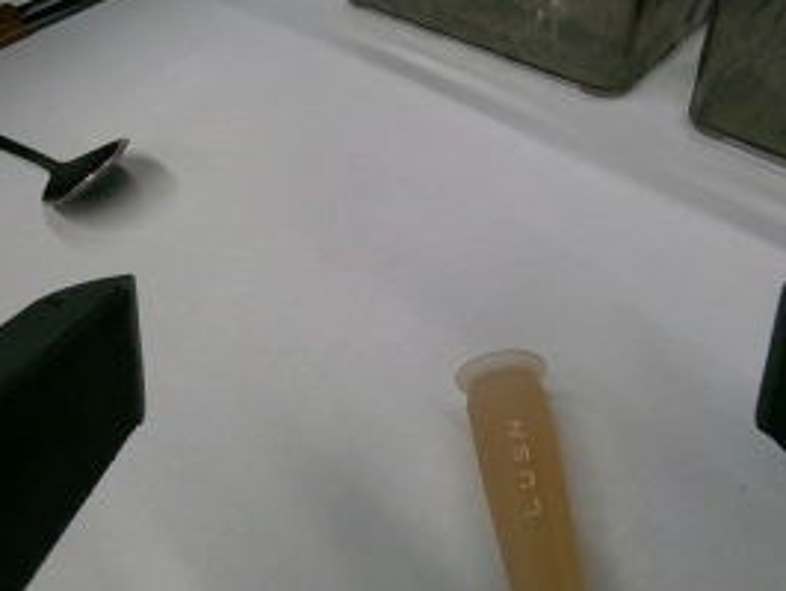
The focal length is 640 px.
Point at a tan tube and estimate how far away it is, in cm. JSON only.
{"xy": [527, 474], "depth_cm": 12.8}
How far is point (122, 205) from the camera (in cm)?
23.3
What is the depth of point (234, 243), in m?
0.209
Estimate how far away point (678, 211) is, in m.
0.186
